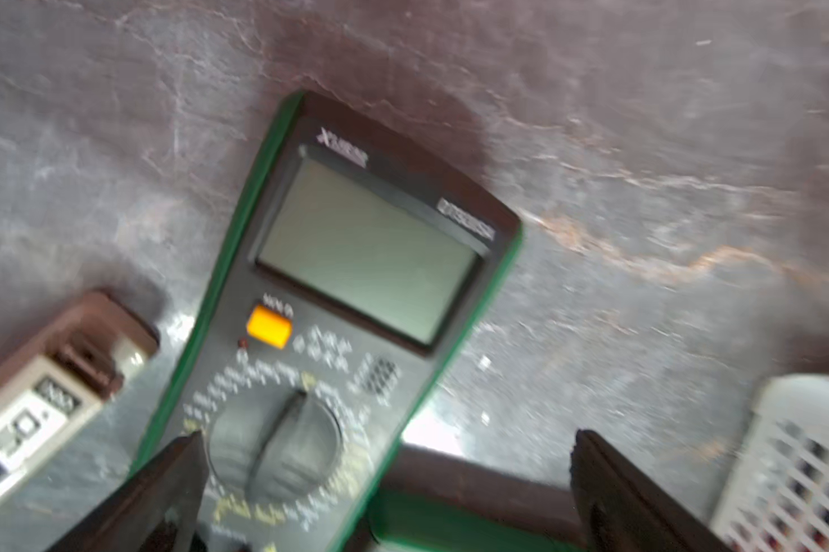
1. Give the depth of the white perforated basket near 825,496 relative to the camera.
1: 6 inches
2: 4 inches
1: 6 inches
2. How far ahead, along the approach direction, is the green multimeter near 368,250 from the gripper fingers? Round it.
2 inches
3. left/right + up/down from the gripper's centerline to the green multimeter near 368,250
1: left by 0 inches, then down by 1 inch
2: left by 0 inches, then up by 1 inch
2: left by 0 inches, then up by 1 inch
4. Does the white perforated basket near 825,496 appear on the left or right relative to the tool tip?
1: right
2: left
1: right
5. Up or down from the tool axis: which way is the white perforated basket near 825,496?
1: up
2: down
2: down
